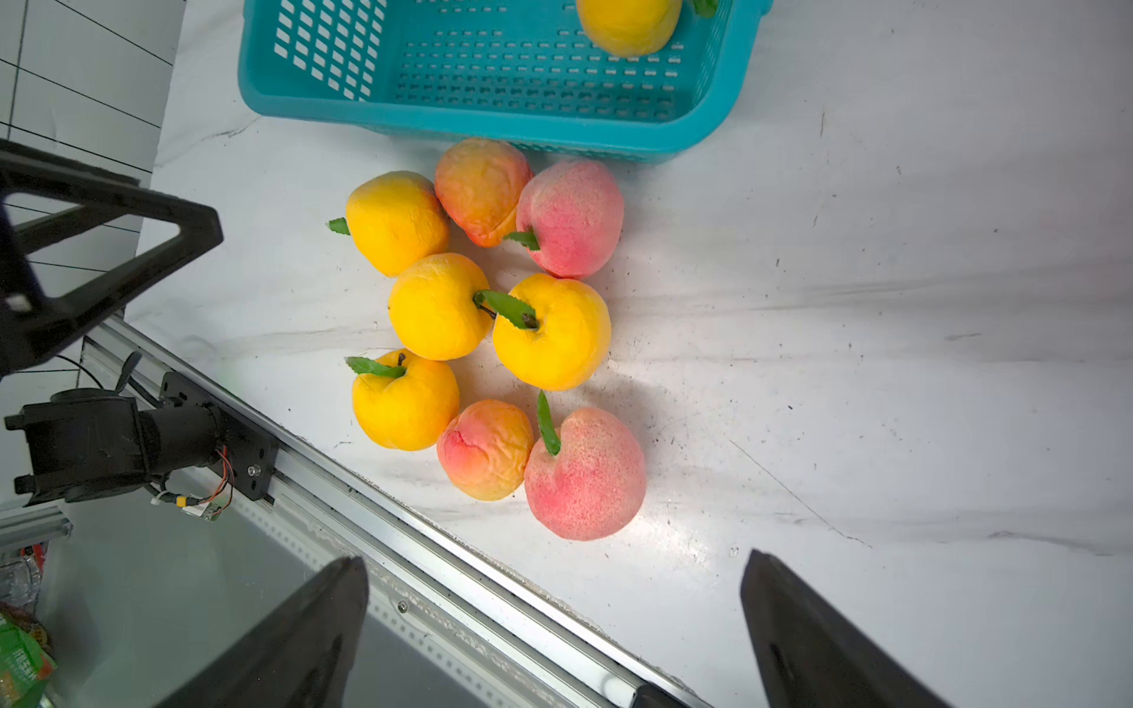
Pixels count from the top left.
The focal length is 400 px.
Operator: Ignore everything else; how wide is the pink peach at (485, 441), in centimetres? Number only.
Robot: 6.5
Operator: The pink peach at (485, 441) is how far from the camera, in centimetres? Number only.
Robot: 26.8
